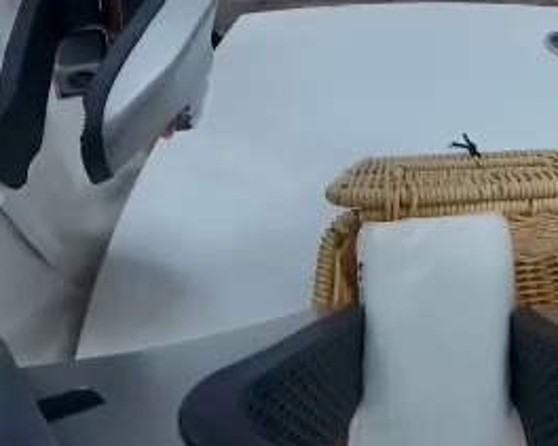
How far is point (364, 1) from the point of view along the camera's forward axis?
5.391 feet

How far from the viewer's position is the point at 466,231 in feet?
0.30

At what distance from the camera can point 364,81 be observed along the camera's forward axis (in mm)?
317

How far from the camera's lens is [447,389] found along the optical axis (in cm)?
8.8

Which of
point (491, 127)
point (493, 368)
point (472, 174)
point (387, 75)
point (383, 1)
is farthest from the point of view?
point (383, 1)

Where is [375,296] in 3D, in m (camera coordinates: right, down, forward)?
(0.029, 0.025, 0.103)

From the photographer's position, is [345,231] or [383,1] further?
[383,1]

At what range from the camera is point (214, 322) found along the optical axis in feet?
0.86

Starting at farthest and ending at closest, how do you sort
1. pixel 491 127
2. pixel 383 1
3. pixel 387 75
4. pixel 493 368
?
pixel 383 1 → pixel 387 75 → pixel 491 127 → pixel 493 368

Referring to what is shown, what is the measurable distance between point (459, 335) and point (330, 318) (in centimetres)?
4.2

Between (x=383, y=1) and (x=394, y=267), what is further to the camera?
(x=383, y=1)

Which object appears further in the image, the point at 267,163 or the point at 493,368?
the point at 267,163

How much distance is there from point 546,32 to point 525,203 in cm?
33.7

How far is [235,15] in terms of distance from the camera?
196.4 cm

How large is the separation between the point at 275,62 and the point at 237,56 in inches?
2.67

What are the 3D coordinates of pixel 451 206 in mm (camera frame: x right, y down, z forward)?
(74, -5, 129)

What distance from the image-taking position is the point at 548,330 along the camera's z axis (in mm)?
68

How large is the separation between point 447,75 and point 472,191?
227 millimetres

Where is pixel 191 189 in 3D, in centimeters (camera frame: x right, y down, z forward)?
(-8.4, -3.0, 33.0)

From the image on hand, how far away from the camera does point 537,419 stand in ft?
0.23

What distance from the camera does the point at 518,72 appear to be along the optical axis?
0.804 feet

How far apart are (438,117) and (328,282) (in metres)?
0.21

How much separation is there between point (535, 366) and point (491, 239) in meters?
0.04
